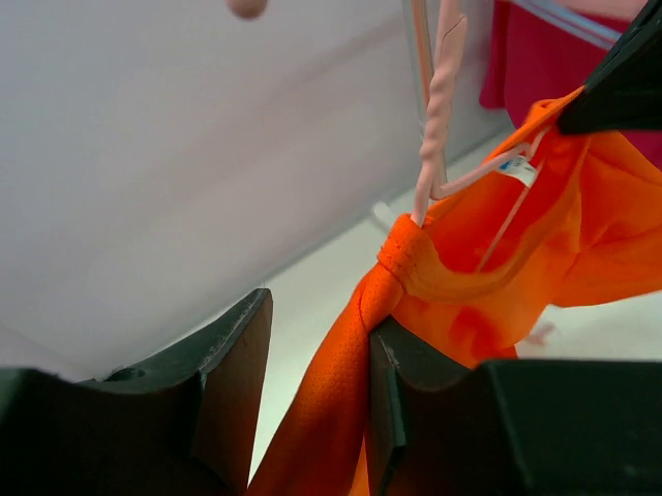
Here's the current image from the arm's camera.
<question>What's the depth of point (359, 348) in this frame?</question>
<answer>11.5 centimetres</answer>
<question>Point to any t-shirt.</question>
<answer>(341, 351)</answer>
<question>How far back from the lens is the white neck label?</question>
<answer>19.9 centimetres</answer>
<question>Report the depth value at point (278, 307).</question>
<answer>70.8 centimetres</answer>
